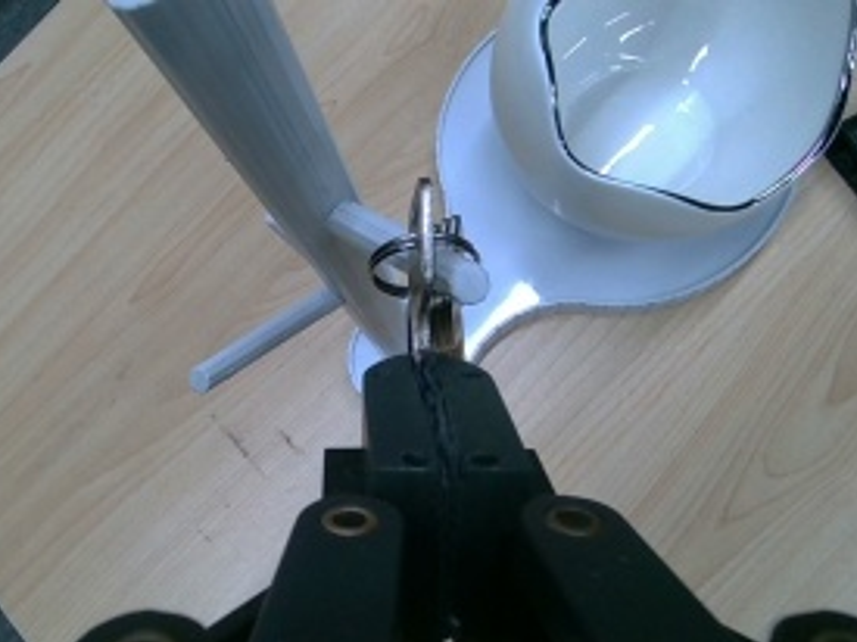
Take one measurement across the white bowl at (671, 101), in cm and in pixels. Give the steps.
True size ~ 12.6 cm
Opposite edges: (497, 119), (839, 119)
Size in pixels = 839 - 497 = 342 px
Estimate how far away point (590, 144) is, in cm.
32.1
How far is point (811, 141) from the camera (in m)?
0.25
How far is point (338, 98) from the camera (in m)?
0.37
